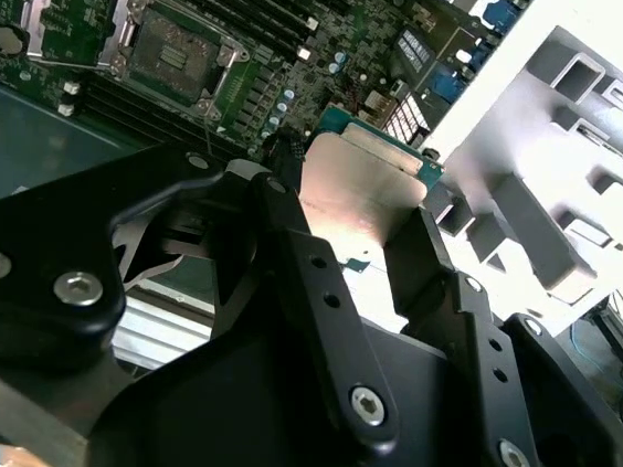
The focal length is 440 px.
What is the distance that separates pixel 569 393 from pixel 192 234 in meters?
0.094

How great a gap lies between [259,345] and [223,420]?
1.6 centimetres

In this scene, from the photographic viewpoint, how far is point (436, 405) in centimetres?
8.0

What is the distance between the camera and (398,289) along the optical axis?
0.145 metres

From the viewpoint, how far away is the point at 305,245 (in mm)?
92

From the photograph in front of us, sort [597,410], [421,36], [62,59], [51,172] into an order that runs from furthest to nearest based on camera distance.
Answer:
[62,59]
[51,172]
[421,36]
[597,410]

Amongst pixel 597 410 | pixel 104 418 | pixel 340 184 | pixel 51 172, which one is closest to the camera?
pixel 104 418

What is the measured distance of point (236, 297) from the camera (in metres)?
0.100

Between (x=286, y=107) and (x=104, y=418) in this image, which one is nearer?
(x=104, y=418)

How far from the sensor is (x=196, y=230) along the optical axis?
4.27 inches

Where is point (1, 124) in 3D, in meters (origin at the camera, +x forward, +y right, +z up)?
(0.324, -0.230, 0.081)

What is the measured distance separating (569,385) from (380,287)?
0.404 m

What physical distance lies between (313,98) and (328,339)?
31.1 centimetres

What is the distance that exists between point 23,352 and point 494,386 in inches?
3.11

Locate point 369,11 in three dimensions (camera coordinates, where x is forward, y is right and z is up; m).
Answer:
(0.317, 0.043, 0.164)

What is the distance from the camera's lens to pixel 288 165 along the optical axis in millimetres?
133

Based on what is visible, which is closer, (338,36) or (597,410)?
(597,410)

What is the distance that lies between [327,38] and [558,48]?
0.179 meters

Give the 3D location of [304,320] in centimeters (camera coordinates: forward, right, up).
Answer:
(7.5, -0.1, -1.5)

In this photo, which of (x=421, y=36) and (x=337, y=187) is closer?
(x=337, y=187)

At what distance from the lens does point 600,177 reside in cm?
40.7

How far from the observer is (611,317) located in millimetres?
1216

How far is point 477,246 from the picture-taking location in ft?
1.424
